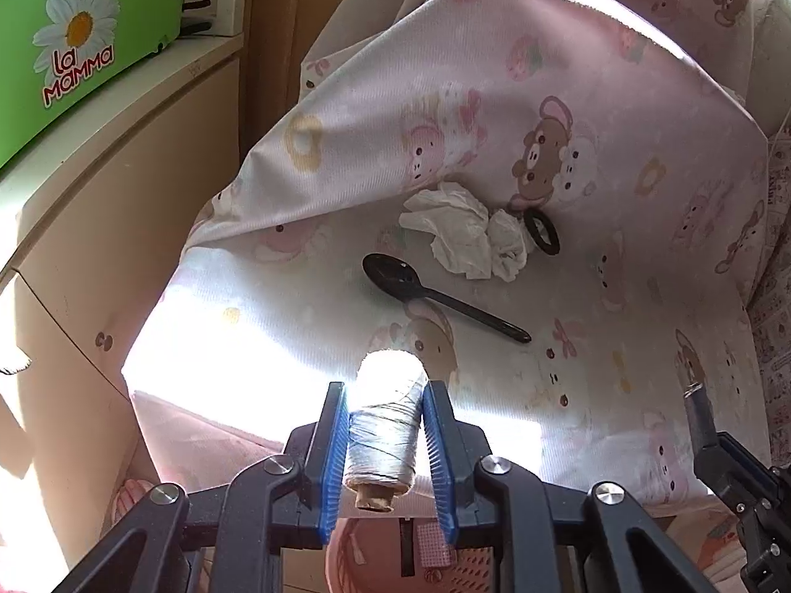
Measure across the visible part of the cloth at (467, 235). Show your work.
True size ≈ 9.7 cm
Opposite edges: (406, 201), (522, 266)
Size in the image = √((522 − 406)² + (266 − 201)²) = 133 px
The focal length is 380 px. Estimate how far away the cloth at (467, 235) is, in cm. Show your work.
Depth = focal length × true size ÷ size in the image = 380 × 9.7 ÷ 133 = 27.7 cm
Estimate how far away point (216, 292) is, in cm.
20.7
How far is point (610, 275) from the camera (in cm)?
30.0
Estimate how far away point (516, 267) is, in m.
0.264
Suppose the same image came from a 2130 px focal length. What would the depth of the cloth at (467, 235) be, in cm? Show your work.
Depth = focal length × true size ÷ size in the image = 2130 × 9.7 ÷ 133 = 155.3 cm
